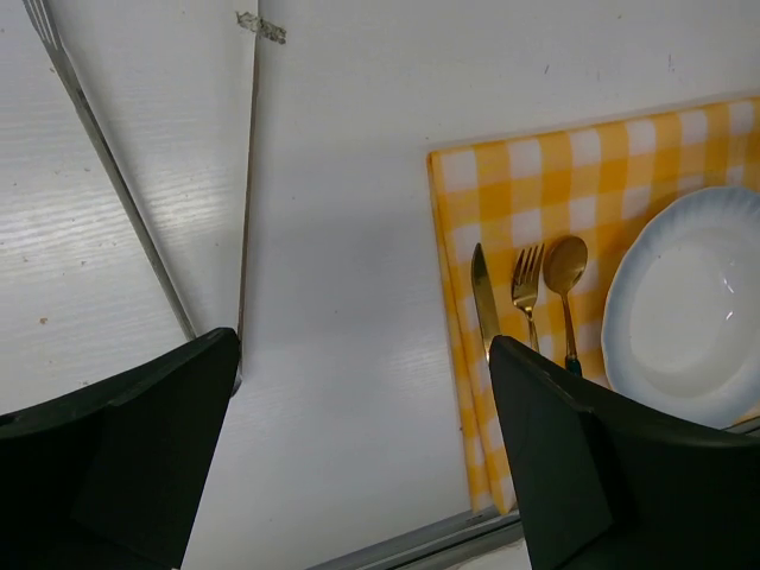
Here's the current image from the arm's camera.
Query: How far apart are the jaw tips and the white plate seen at x=682, y=311?
Result: 37.1 centimetres
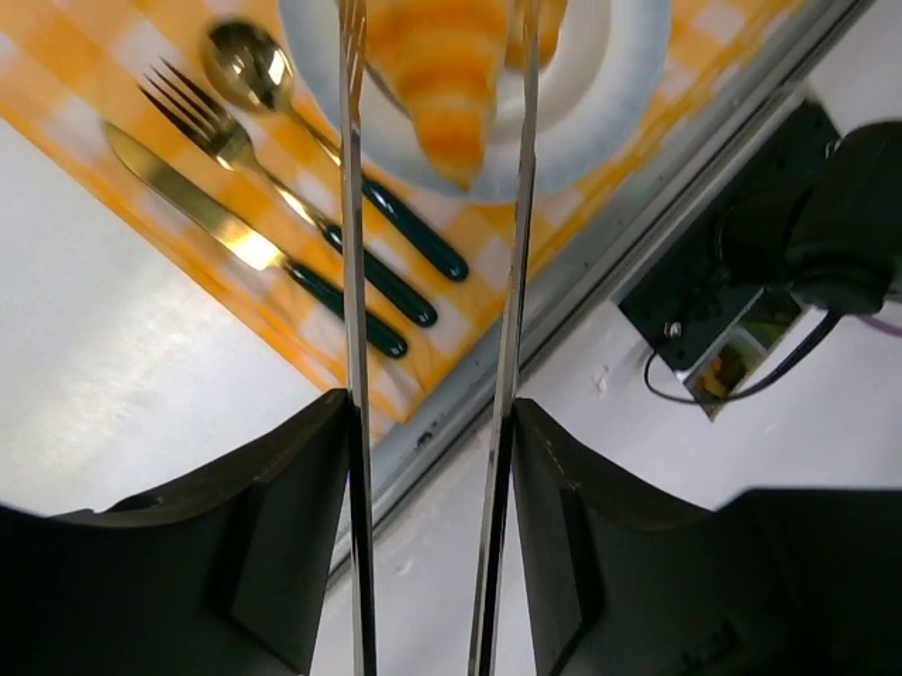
Query: How far apart are the jaw tips and the golden bread roll seen at x=433, y=49?
Result: 17.0 centimetres
